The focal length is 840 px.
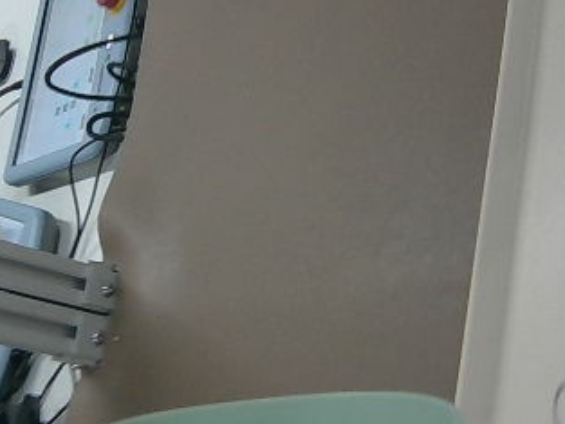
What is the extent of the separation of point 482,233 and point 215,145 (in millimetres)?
228

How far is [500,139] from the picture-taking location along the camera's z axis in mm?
369

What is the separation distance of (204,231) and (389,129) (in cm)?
14.9

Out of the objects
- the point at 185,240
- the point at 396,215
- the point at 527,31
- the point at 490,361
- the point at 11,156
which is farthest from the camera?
the point at 11,156

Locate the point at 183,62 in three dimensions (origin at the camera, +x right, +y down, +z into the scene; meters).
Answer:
(-0.072, -0.109, 0.603)

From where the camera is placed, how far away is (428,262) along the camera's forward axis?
39.3 centimetres

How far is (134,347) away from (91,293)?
51 millimetres

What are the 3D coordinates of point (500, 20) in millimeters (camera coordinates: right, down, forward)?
(103, -91, 400)

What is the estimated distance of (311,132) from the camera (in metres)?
0.48

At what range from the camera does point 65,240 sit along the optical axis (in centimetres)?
88.5

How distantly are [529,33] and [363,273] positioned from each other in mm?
137

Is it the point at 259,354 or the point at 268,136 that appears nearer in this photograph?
the point at 259,354

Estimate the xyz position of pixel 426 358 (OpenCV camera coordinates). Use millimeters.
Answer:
(63, 64, 380)

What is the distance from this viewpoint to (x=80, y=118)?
888 millimetres

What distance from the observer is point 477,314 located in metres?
0.36

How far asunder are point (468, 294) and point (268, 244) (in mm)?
139

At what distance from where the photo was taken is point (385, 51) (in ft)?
1.48

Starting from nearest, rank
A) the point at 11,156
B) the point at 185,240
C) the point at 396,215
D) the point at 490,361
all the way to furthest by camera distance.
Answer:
the point at 490,361 → the point at 396,215 → the point at 185,240 → the point at 11,156

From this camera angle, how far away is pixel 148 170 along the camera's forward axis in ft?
1.96

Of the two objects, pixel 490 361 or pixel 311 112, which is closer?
pixel 490 361

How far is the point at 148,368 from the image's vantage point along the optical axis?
0.53 metres

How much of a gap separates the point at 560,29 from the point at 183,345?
0.28m
